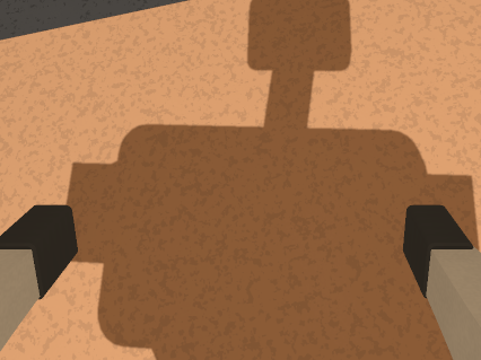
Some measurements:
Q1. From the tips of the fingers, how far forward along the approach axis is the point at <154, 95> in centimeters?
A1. 7.1 cm

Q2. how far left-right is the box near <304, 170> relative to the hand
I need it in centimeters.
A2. right: 1.8 cm

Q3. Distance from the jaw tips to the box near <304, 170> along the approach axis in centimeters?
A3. 4.7 cm

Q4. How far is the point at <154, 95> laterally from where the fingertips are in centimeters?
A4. left: 3.9 cm

